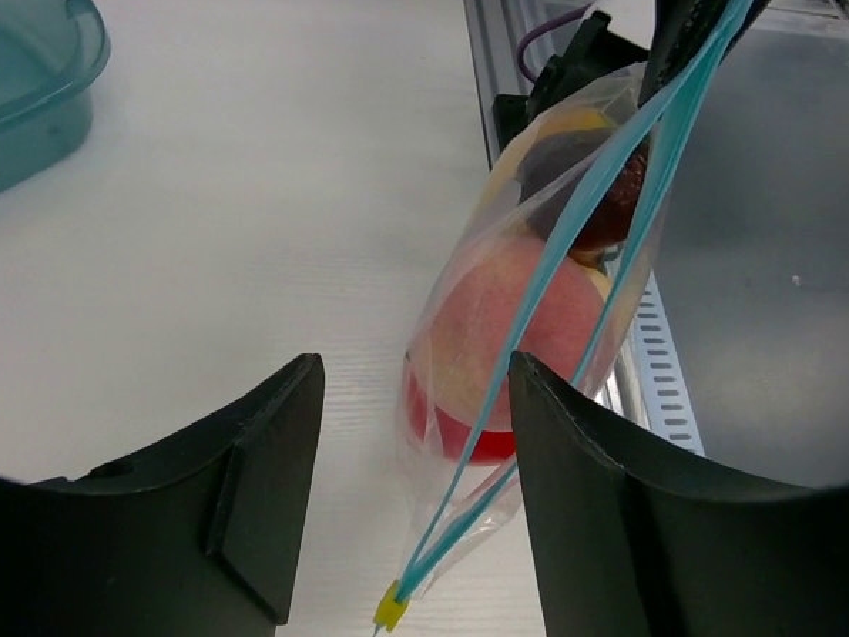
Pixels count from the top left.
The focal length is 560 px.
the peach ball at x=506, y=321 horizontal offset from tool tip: 3cm to the right
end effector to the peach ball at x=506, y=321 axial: 3cm
